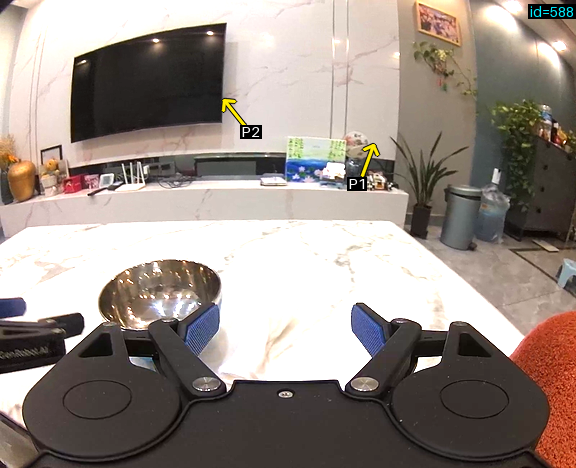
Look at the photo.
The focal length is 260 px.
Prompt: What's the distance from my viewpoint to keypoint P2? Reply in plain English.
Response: I'd estimate 1.55 meters.

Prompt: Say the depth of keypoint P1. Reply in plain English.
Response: It's 1.73 meters away.

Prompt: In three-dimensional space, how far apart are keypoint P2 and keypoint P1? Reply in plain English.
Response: Best guess: 1.05 meters.

